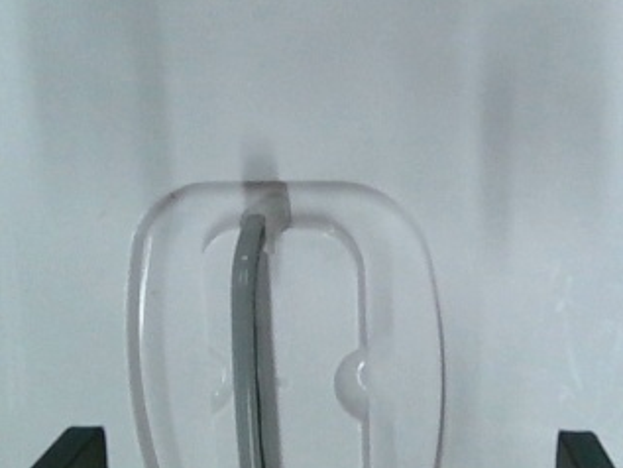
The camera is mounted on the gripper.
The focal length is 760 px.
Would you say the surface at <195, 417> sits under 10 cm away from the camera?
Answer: Nope.
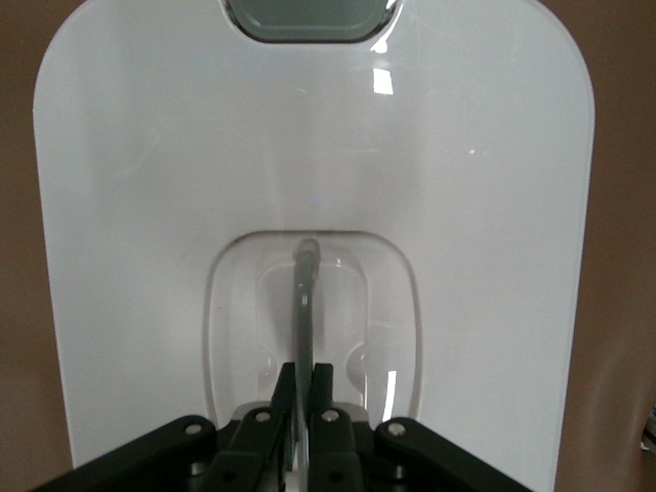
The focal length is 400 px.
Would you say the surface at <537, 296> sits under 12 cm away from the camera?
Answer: Nope.
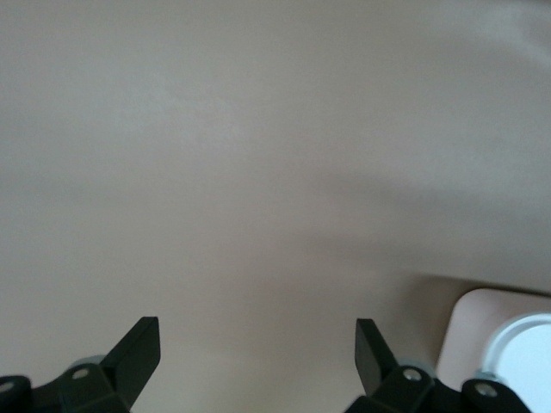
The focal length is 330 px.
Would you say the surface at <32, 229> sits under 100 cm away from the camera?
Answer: Yep.
